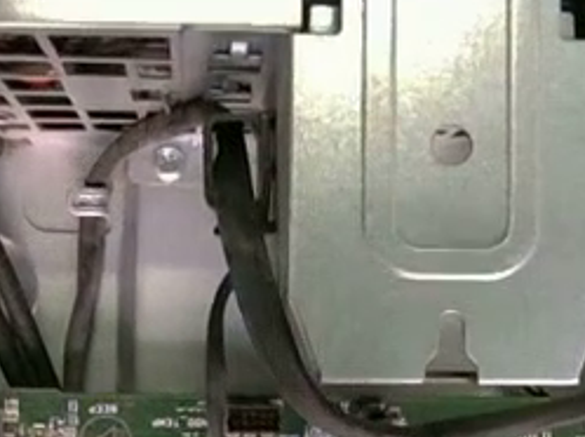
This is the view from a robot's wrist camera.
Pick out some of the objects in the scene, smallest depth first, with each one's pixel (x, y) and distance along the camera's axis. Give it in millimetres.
1. silver metal bracket: [88, 200], 232 mm
2. black cable: [92, 231], 235 mm

